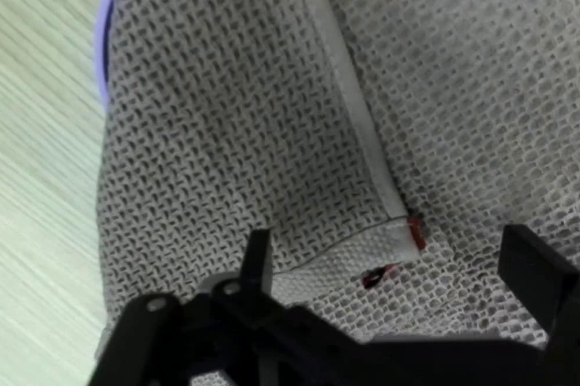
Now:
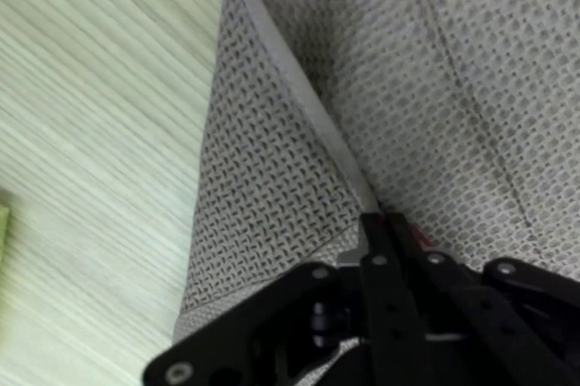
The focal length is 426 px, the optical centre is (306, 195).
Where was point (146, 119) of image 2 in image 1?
out of view
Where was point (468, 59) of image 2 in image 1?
out of view
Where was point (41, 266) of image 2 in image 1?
out of view
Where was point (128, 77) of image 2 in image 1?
out of view
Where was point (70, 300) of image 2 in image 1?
out of view
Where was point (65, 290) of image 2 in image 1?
out of view
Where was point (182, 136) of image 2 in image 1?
out of view
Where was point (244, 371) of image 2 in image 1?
on the gripper
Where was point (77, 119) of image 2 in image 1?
out of view
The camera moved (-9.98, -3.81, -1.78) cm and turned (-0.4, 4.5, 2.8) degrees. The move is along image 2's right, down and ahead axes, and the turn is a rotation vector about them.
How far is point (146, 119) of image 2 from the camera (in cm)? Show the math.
Match in image 1: out of view, so can't triangulate
Depth ≈ 19.6 cm
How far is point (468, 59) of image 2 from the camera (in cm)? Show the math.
Match in image 1: out of view, so can't triangulate
Depth ≈ 15.5 cm
